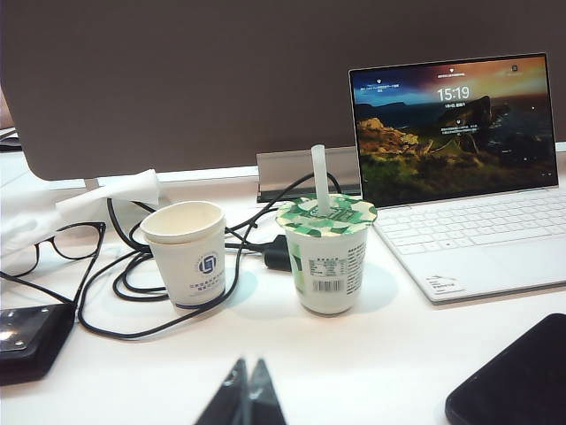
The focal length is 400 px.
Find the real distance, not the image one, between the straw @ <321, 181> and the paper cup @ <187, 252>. 13.2 cm
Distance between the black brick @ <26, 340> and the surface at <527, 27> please 79.7 cm
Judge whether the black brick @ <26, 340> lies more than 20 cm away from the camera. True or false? True
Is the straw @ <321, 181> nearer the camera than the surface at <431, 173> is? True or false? True
